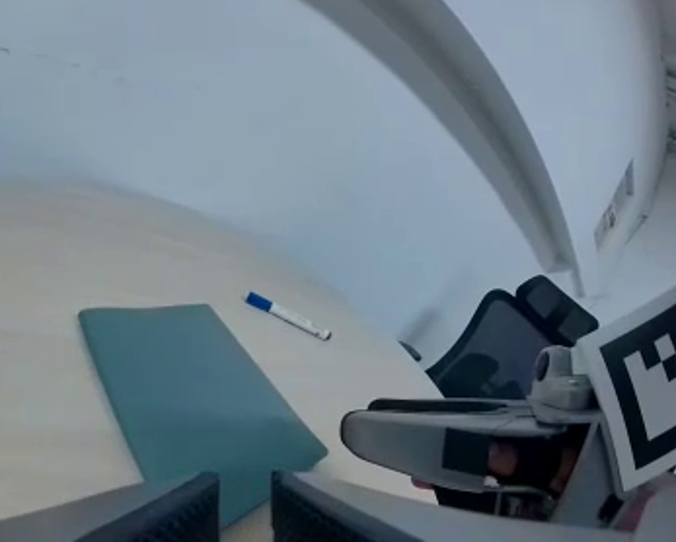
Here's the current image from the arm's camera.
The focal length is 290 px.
Please tell me the depth of the spot at pixel [351, 139] as seen from the camera. Use centimeters. Leave out the unit. Answer: 84.7
Would the spot at pixel [154, 285] be more than 50cm from the camera in this shot? Answer: No.
The spot at pixel [240, 334] and the spot at pixel [526, 326]: how much farther off is the second one in centimeters? Leave out the unit. Answer: 81.2
what is distance of the spot at pixel [421, 160] to the camera
Use centimeters. Leave out the unit. Answer: 100.5
How far are the spot at pixel [158, 336] and the spot at pixel [526, 326] from each other in centimeters? Leave out the unit. Answer: 132.7
